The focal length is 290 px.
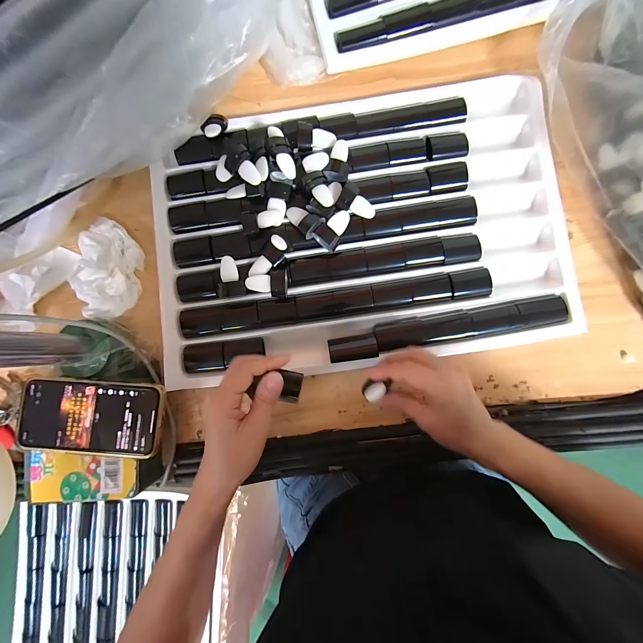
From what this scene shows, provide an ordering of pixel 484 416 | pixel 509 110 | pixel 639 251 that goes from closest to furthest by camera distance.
pixel 484 416 < pixel 639 251 < pixel 509 110

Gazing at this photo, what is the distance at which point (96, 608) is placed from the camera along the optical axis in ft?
1.74

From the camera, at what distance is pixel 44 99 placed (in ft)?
0.83

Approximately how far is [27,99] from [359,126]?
1.070 ft

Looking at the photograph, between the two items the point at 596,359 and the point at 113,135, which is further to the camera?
the point at 596,359

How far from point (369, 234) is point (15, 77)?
33.8cm

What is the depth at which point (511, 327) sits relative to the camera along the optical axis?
0.35m

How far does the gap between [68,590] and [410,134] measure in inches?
37.15

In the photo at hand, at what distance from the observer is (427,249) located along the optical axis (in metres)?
0.35

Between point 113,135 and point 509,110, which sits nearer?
point 113,135

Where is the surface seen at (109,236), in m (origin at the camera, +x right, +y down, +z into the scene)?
(-0.271, -0.108, 0.375)

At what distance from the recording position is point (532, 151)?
370 millimetres

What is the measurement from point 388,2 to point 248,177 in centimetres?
28.4

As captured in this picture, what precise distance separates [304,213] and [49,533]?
2.413 feet

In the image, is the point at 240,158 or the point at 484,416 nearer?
the point at 484,416

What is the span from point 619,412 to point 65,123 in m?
0.67

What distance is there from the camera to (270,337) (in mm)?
362

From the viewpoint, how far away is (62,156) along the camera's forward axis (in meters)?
0.29

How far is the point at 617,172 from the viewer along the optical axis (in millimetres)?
348

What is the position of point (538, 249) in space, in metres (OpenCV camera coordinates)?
(0.276, -0.091, 0.374)

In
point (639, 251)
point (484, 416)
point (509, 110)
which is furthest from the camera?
point (509, 110)

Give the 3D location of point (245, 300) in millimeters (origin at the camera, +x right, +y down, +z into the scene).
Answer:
(-91, -25, 353)

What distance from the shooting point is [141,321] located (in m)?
0.38
